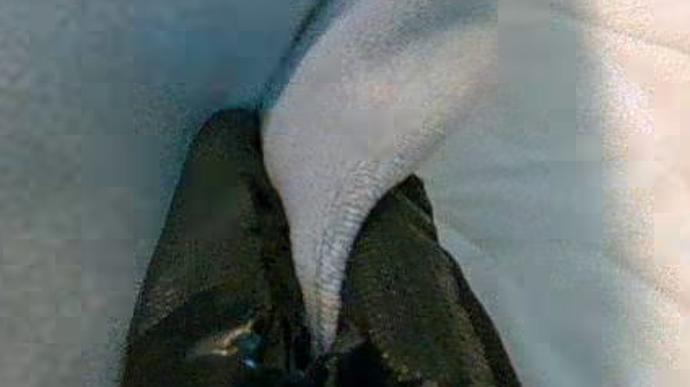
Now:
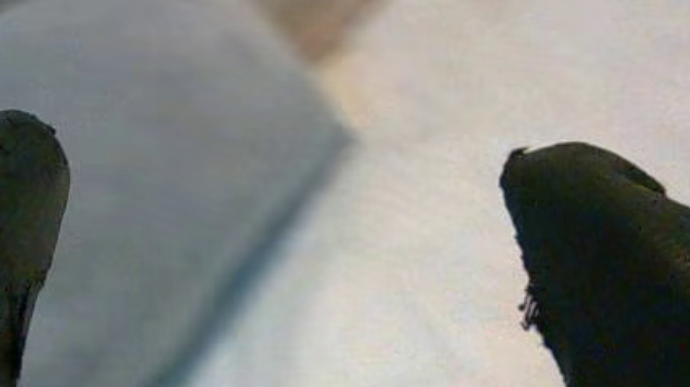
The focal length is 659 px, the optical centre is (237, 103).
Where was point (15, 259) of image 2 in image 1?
on the gripper
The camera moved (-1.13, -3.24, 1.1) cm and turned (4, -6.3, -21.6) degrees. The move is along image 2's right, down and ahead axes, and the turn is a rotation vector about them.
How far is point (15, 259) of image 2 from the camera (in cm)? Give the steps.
In image 1: it moves with the camera, so can't triangulate
Estimated depth ≈ 7.9 cm
